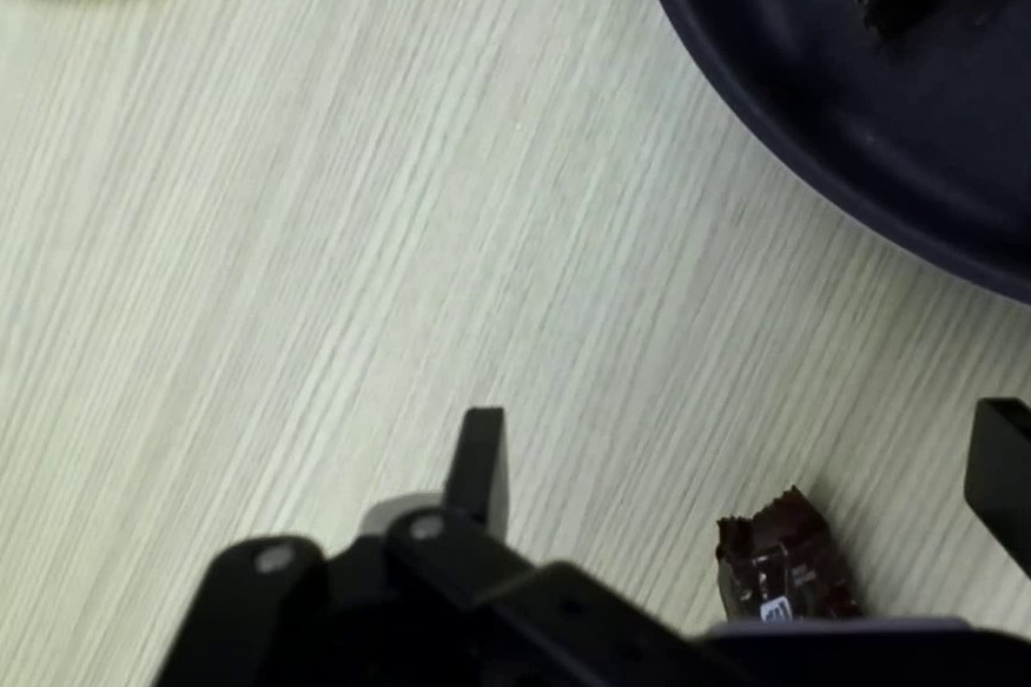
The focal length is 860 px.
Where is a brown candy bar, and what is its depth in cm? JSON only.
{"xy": [787, 562], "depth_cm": 21.8}
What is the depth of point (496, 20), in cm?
27.6
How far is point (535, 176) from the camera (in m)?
0.27
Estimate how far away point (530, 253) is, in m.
0.27
